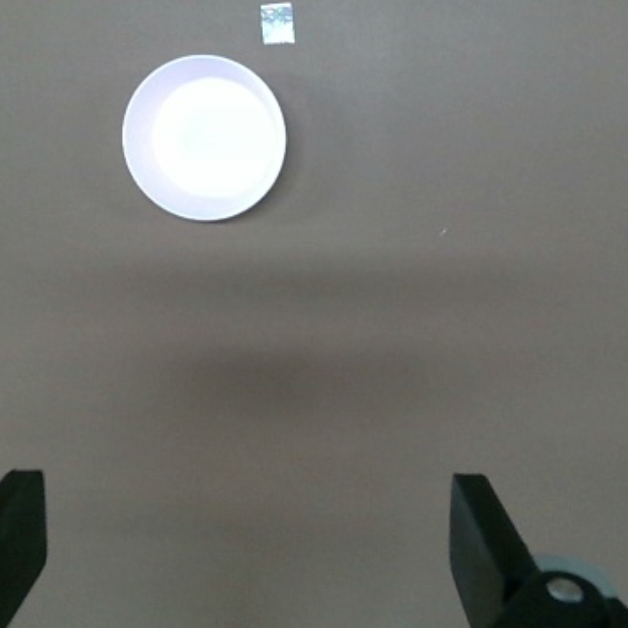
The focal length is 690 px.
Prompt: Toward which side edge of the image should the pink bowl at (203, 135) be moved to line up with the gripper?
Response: right

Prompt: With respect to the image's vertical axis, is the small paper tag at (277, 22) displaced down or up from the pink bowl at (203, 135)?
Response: up

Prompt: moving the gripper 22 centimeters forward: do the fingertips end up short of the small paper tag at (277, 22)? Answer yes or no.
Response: yes

